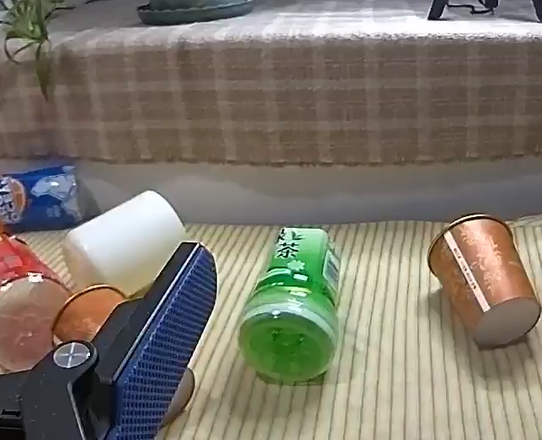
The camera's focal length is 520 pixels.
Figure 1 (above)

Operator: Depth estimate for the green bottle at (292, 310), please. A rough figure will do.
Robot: 315 millimetres
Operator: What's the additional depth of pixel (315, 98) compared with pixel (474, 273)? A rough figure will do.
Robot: 133 millimetres
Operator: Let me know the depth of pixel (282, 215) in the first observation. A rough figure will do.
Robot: 539 millimetres
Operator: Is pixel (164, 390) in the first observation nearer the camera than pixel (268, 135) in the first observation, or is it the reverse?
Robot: pixel (164, 390) in the first observation
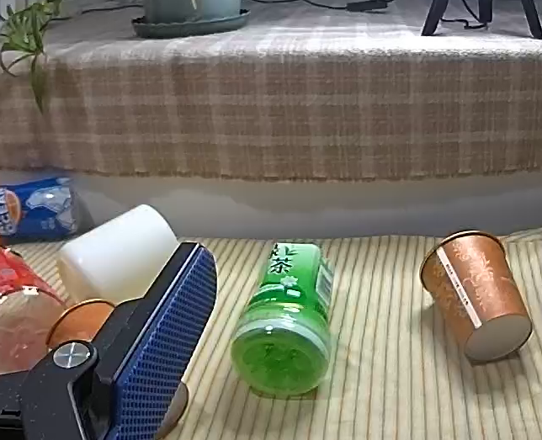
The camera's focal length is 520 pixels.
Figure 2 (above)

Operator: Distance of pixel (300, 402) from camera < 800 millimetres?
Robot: yes
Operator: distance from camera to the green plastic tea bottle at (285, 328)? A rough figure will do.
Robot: 316 millimetres
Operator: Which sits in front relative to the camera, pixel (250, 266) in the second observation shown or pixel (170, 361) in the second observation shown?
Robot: pixel (170, 361) in the second observation shown
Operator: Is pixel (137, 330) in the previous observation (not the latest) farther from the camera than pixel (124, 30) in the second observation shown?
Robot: no
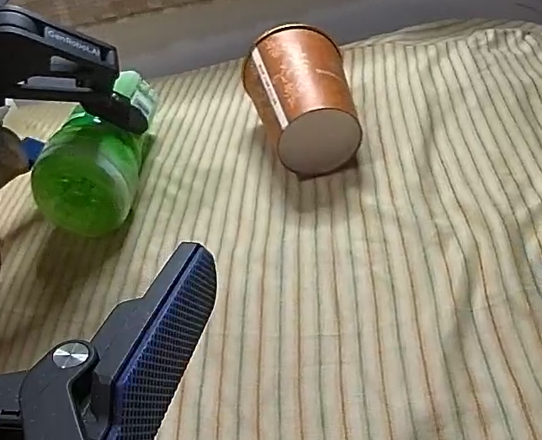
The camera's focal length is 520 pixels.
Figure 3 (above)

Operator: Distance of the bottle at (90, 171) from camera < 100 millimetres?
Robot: no
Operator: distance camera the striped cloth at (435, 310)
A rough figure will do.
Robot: 222 millimetres
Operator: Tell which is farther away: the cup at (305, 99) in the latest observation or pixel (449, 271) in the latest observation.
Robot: the cup at (305, 99) in the latest observation
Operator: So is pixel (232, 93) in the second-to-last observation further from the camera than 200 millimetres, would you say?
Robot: yes
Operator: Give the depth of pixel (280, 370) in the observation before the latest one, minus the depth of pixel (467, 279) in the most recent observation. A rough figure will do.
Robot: 100 millimetres
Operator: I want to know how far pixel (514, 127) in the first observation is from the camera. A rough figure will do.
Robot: 449 millimetres
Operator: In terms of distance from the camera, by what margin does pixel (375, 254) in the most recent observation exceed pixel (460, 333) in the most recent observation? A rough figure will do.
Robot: 47 millimetres
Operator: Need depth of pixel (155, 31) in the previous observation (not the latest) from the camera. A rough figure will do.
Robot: 546 millimetres
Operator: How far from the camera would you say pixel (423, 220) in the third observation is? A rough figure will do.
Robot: 262 millimetres
